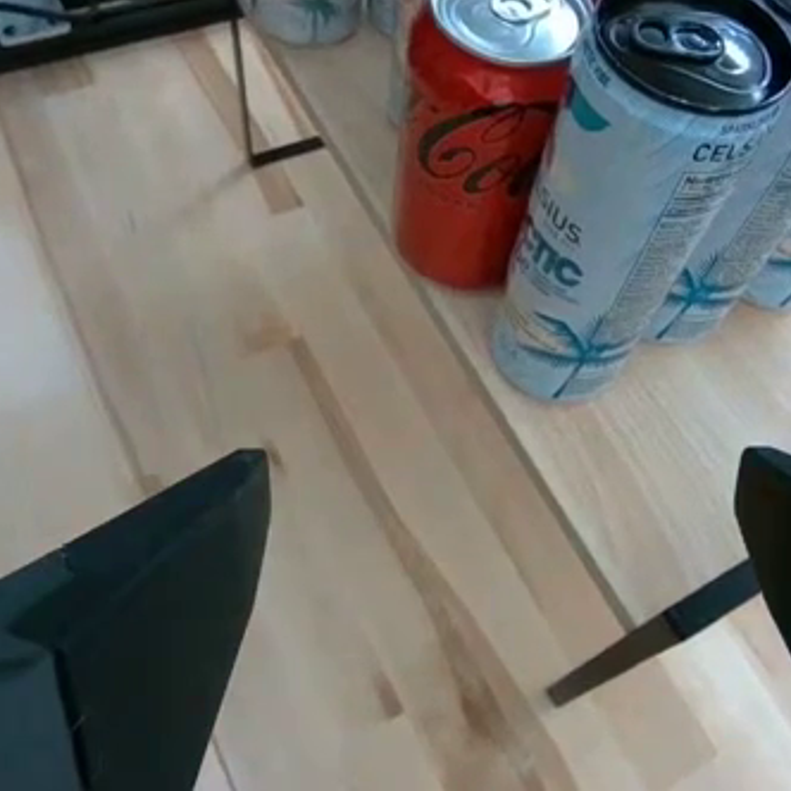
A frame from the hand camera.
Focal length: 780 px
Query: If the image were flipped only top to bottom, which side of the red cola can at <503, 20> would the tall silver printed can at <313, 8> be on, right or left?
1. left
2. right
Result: 1.
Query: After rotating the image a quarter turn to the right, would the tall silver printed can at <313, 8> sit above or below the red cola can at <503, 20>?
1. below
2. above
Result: 2.
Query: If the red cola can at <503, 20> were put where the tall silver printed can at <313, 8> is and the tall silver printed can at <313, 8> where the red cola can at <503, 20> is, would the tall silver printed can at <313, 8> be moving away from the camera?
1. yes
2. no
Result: 2.
